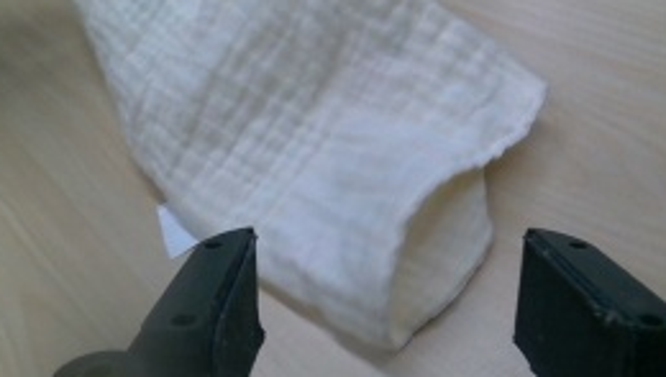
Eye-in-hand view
Question: what depth is the cloth near column 295, row 96 at
A) 0.110 m
B) 0.216 m
C) 0.425 m
Answer: B

Question: ok so the point at column 206, row 219 and the point at column 623, row 250, which one is further away from the camera in this shot
A) the point at column 623, row 250
B) the point at column 206, row 219
Answer: B

Question: Is it the point at column 554, row 11 or the point at column 600, row 314 that's closer to the camera?
A) the point at column 600, row 314
B) the point at column 554, row 11
Answer: A

Question: What's the depth to the point at column 536, row 26?
A) 0.372 m
B) 0.241 m
Answer: B

Question: From where this photo was taken, how far away is the point at column 626, row 16?
A) 1.850 m
B) 0.923 m
C) 0.461 m
D) 0.230 m
Answer: D

Question: In three-dimensional space, how far apart are the point at column 303, row 65 and the cloth near column 295, row 96 in m?
Answer: 0.012 m

